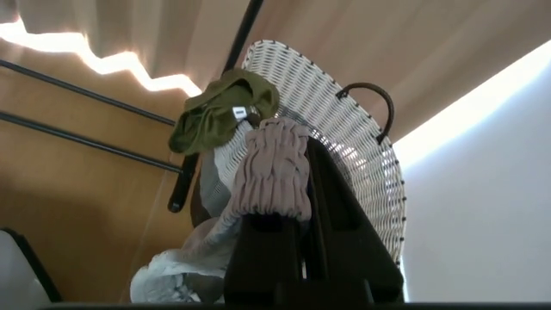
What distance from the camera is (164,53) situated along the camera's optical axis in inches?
34.89

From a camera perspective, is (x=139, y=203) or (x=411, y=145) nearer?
(x=139, y=203)

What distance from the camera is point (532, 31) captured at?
29.36 inches

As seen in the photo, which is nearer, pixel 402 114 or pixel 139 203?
pixel 139 203

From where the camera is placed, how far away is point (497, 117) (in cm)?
81.7

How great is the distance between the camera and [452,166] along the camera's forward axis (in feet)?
2.904

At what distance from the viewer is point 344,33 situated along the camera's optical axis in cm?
85.6

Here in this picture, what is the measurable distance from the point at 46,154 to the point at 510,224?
1.142 meters

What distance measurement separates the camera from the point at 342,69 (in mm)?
971

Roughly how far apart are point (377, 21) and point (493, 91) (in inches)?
16.31

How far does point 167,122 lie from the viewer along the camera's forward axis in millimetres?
820

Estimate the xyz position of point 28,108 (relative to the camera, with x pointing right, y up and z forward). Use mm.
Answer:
(-596, 113, 677)

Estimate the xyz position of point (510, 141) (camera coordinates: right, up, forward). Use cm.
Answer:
(65.3, 3.8, 76.6)

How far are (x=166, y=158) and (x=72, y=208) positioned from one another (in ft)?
0.818

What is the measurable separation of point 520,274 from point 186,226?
0.813 meters

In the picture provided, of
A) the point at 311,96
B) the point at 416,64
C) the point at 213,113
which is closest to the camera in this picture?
the point at 213,113

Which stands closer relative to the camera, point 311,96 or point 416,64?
point 311,96

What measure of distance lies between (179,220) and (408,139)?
33.91 inches

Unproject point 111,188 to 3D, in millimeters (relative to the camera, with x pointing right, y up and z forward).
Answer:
(-402, -81, 692)

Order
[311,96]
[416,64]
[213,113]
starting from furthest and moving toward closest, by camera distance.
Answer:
[416,64] > [311,96] > [213,113]

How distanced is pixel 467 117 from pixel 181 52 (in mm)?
939

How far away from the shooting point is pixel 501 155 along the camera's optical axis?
0.773 metres

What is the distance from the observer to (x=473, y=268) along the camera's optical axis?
0.731 m
